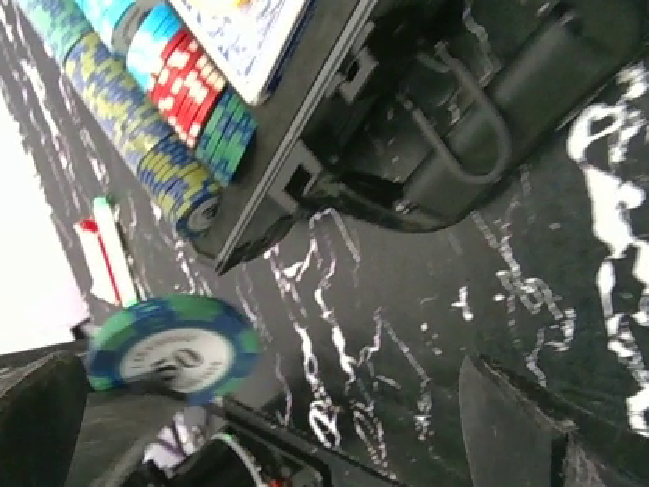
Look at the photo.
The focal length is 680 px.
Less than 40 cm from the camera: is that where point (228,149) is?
Yes.
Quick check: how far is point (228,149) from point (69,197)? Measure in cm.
39.0 cm.
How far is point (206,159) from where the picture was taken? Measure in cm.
27.8 cm.
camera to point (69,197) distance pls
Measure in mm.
608 mm.
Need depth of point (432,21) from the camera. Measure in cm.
23.9 cm.
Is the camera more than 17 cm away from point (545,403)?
No.
